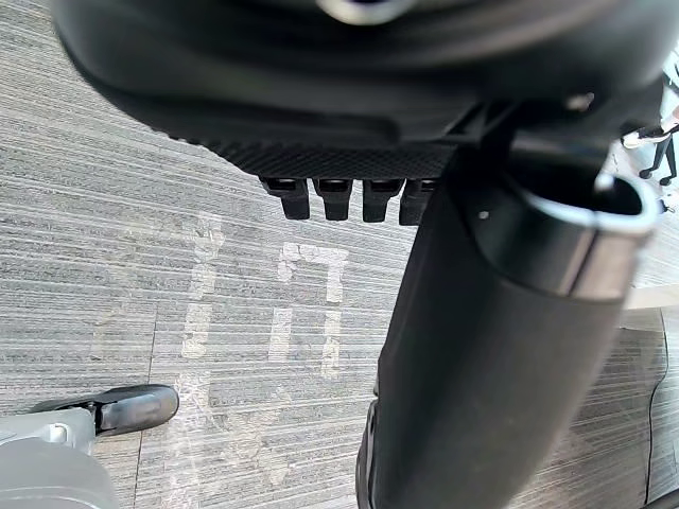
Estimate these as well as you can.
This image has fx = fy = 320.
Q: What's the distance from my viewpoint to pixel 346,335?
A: 28.7 in
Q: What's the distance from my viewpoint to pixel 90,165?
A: 21.0 in
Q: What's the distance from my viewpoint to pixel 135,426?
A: 19.4 in
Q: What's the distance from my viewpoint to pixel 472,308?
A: 1.8 in
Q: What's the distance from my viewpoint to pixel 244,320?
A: 24.3 in
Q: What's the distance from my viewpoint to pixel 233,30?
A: 1.4 in
